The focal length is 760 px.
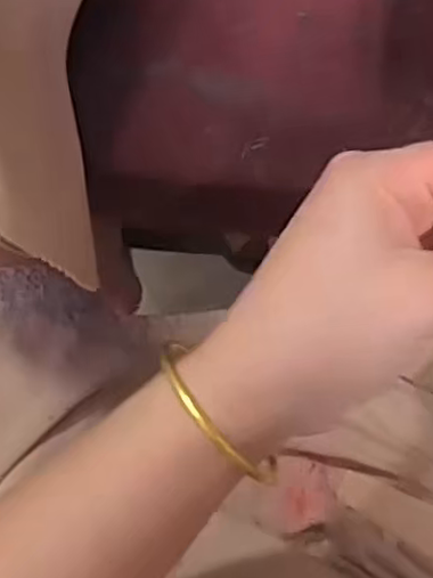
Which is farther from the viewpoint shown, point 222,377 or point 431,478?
point 431,478

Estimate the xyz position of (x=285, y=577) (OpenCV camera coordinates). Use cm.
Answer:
(3.0, 12.4, 34.5)

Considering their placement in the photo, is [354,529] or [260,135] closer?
[260,135]

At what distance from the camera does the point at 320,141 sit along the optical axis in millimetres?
333

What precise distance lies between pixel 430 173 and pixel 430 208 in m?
0.011

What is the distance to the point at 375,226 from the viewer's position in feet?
0.734

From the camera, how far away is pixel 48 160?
0.938 feet

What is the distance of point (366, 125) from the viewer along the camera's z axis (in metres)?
0.332

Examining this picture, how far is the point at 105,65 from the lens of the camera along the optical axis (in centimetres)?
32.0

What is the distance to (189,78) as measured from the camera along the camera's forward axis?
1.071 ft

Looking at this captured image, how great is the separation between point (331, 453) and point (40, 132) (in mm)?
213

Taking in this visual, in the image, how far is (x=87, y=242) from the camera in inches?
11.84

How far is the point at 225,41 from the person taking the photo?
1.072 feet

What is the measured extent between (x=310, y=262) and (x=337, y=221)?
15 millimetres

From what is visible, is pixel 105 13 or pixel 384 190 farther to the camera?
pixel 105 13

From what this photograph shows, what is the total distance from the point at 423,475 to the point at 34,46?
263mm

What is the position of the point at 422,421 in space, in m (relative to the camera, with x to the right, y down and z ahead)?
(0.101, 0.064, 0.384)

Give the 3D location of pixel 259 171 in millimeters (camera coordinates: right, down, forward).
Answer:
(19, -52, 331)

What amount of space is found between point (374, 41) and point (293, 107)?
47 mm

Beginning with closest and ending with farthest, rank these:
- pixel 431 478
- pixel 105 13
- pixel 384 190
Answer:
pixel 384 190 < pixel 105 13 < pixel 431 478

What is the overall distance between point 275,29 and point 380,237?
14.8cm

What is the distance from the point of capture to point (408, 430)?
15.21 inches

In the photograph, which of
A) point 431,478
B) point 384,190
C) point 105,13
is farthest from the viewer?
point 431,478
